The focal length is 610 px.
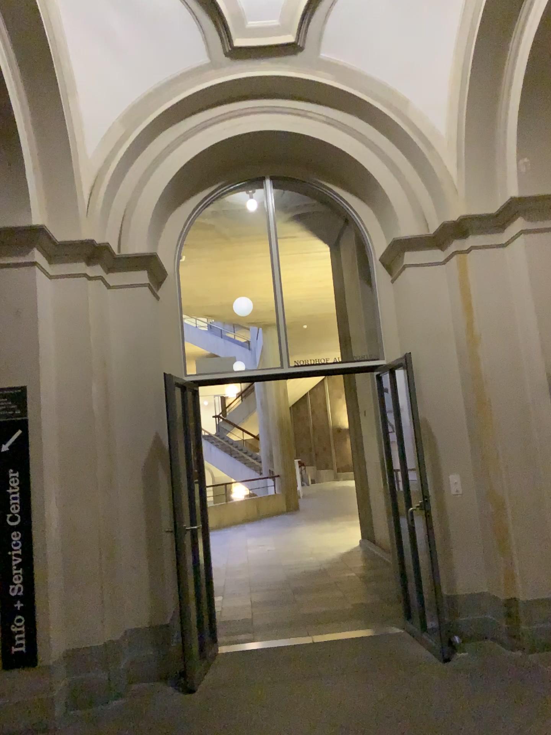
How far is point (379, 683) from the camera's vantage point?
3.79m

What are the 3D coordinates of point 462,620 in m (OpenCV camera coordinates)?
(1.37, 1.90, 4.46)

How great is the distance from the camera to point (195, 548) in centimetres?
454

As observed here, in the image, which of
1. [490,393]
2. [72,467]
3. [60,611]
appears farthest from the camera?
[490,393]

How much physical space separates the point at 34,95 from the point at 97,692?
12.8 ft

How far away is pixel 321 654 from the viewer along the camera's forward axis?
4332 mm

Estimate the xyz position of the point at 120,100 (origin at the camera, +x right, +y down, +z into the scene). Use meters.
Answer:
(-1.14, -1.92, 4.53)

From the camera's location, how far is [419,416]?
4762mm

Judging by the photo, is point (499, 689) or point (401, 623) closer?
point (499, 689)

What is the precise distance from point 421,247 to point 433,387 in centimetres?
112

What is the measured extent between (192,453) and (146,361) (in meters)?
0.82

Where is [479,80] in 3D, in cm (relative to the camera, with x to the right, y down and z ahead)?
(147, -201, 439)

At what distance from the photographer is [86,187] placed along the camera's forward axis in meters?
4.53

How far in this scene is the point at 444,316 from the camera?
15.7 ft

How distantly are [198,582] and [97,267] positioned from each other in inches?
96.9

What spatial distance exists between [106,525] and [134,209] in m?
2.36

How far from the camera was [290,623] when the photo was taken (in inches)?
195

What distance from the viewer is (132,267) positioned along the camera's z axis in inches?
189

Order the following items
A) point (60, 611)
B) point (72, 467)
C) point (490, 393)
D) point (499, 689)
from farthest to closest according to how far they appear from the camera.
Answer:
1. point (490, 393)
2. point (72, 467)
3. point (60, 611)
4. point (499, 689)

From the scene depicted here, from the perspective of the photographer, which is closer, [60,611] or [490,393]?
[60,611]

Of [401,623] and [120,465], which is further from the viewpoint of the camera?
[401,623]

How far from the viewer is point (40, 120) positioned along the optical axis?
4.11 metres

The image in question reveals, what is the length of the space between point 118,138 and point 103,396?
193 cm
